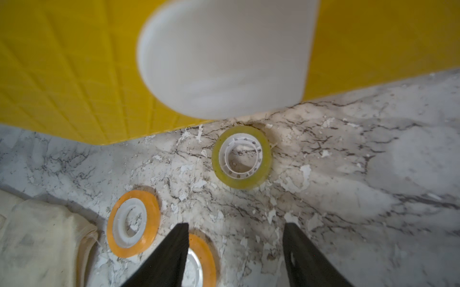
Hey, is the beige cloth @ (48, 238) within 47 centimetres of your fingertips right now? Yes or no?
Yes

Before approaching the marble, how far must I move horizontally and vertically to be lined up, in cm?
Right: 9.2 centimetres, up: 1.5 centimetres

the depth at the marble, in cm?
11.3 centimetres

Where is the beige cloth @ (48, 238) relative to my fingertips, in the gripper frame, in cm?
Left: 19.3 centimetres, down: 7.2 centimetres, forward: 4.5 centimetres

